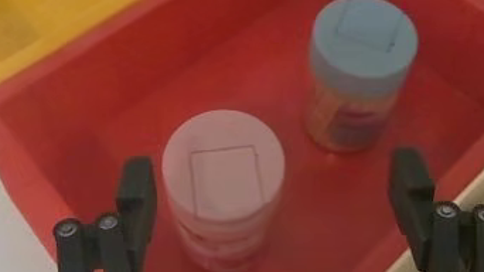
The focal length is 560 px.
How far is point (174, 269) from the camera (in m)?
0.277
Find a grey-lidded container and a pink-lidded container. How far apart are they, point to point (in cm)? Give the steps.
Grey-lidded container: at (365, 37), depth ~ 26.0 cm
Pink-lidded container: at (224, 157), depth ~ 22.4 cm
Offset in the image plane ~ 8.1 cm
Depth offset = 26.0 - 22.4 = 3.6 cm
Straight-line distance = sqrt(offset in the image plane**2 + depth offset**2) = sqrt(8.1**2 + 3.6**2) = 8.9 cm
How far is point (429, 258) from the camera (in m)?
0.143
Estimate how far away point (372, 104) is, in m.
0.268
